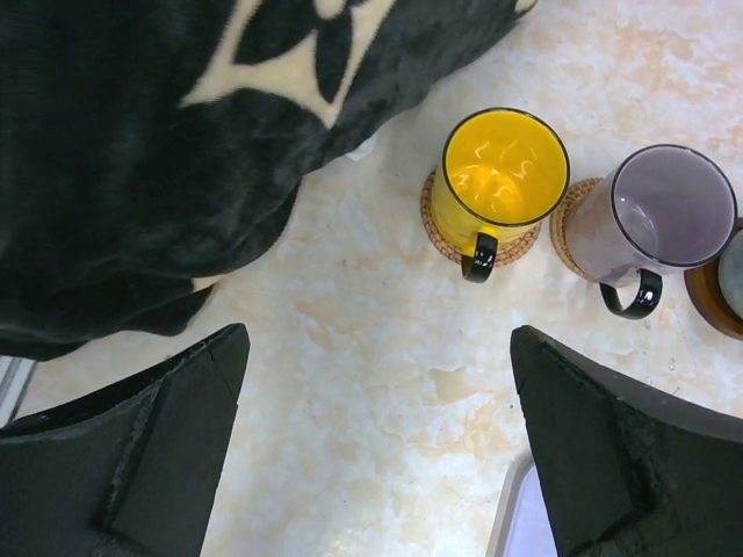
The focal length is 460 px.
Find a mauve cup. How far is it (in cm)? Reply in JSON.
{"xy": [658, 217], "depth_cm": 37.2}
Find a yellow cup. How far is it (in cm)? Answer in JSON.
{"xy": [504, 171], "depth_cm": 38.1}
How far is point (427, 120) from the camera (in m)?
0.414
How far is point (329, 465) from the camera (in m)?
0.353
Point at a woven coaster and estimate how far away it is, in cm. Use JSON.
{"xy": [509, 254], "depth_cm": 38.6}
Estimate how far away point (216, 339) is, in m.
0.129
